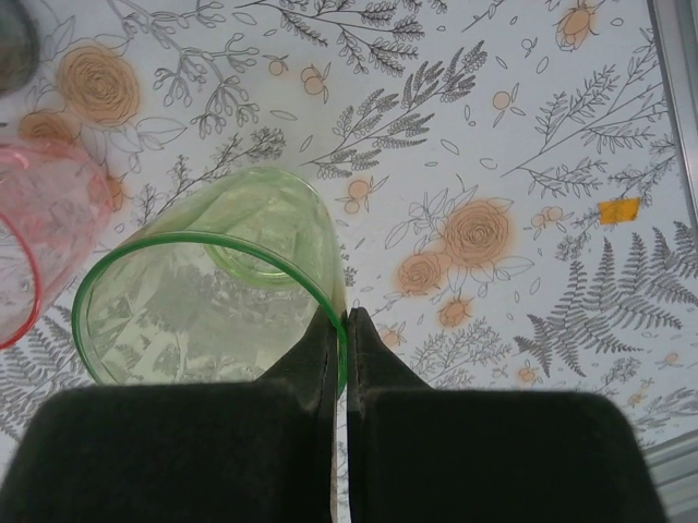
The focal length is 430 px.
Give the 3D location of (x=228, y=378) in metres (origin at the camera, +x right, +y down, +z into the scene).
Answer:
(-0.044, 0.043, 0.155)

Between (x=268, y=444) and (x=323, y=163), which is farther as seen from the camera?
(x=323, y=163)

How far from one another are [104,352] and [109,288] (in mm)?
22

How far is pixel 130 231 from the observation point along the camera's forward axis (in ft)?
0.81

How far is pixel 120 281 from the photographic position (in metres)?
0.13

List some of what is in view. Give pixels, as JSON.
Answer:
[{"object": "green glass", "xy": [219, 306]}]

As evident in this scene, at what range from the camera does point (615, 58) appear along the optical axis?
0.22 meters

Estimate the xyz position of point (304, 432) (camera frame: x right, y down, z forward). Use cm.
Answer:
(-0.5, 1.8, 4.6)

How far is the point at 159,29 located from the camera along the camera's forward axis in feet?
0.67

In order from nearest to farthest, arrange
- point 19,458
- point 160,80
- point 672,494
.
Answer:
point 19,458 < point 160,80 < point 672,494

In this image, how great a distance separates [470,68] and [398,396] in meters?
0.22

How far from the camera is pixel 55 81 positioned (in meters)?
0.21

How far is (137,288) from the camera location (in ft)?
0.47

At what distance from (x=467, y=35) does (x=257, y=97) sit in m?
0.11

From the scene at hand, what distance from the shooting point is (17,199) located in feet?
0.52

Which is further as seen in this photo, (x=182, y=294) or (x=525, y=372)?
(x=525, y=372)

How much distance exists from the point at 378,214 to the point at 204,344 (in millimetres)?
130

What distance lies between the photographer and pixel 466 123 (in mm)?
232
